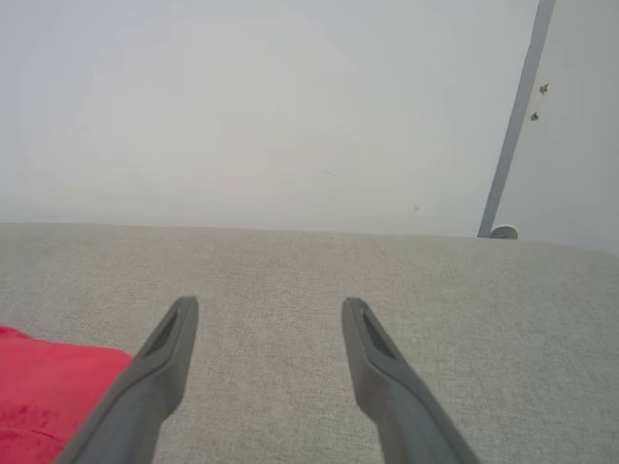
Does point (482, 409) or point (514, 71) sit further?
point (514, 71)

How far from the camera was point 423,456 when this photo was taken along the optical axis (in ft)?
0.21

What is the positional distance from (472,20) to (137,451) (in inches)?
22.68

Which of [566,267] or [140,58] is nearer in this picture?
[566,267]

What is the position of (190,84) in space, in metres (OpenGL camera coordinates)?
(-0.182, 0.225, -0.564)

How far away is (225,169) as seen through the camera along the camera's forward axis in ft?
2.05

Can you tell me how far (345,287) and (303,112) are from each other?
32.5 cm

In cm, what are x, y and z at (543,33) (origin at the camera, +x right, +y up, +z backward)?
(30.4, 25.9, -53.5)

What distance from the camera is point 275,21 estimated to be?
1.690 ft

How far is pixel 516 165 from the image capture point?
0.63 m

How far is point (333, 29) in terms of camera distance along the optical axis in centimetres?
51.4

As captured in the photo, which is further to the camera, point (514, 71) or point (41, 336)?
point (514, 71)

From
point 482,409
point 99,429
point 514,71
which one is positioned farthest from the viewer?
point 514,71

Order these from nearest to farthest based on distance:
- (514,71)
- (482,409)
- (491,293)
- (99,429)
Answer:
(99,429), (482,409), (491,293), (514,71)

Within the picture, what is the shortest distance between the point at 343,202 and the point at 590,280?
35.0 cm

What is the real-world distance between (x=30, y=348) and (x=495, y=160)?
60.5 cm

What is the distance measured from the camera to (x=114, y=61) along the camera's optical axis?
1.832 ft

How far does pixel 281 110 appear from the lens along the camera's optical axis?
57.1 centimetres

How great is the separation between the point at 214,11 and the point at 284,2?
0.10 metres

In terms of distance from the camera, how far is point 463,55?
1.689 feet

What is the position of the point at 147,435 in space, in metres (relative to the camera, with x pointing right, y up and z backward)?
(-0.032, -0.041, -0.066)

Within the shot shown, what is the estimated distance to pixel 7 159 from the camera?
0.65m

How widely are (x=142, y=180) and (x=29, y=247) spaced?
0.25 m
